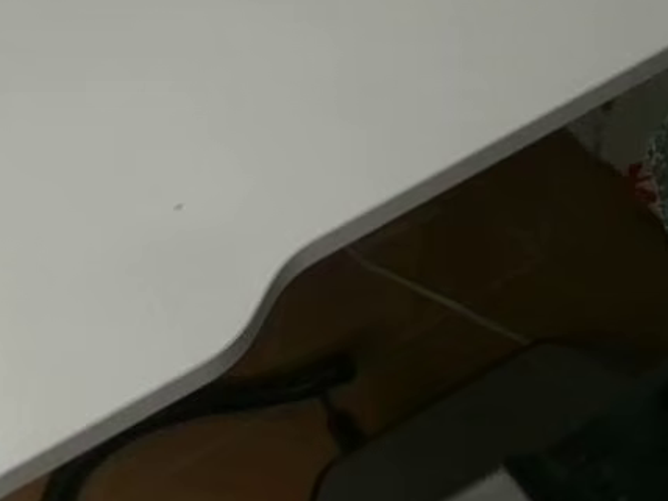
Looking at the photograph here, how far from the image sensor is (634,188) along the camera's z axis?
134.4 centimetres

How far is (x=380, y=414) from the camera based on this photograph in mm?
1152

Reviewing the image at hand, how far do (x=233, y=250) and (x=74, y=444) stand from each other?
4.15 inches

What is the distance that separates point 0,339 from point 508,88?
0.844 ft

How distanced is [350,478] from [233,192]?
0.63 metres

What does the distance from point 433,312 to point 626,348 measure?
0.22 metres

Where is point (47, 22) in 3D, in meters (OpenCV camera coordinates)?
(-0.150, -0.119, 0.507)

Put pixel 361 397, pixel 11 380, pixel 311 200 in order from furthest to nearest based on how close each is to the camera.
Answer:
1. pixel 361 397
2. pixel 311 200
3. pixel 11 380

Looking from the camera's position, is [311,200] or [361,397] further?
[361,397]

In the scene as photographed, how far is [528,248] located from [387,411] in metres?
0.29

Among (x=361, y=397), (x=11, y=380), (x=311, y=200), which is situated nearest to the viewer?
(x=11, y=380)

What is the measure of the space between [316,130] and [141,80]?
3.61 inches

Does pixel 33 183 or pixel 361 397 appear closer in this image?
pixel 33 183

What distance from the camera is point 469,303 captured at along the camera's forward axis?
1.25 metres

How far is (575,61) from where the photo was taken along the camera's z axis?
0.49 m

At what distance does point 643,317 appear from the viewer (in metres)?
1.25

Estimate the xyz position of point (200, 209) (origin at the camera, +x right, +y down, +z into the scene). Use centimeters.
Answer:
(-6.1, -1.8, 44.7)

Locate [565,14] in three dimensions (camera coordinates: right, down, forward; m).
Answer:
(0.111, -0.116, 0.508)

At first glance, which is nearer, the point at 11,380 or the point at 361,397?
the point at 11,380

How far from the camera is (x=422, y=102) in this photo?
47.8 centimetres

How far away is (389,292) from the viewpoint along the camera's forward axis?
124.4 centimetres

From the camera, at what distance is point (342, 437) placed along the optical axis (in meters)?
1.13

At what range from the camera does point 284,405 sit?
3.760ft
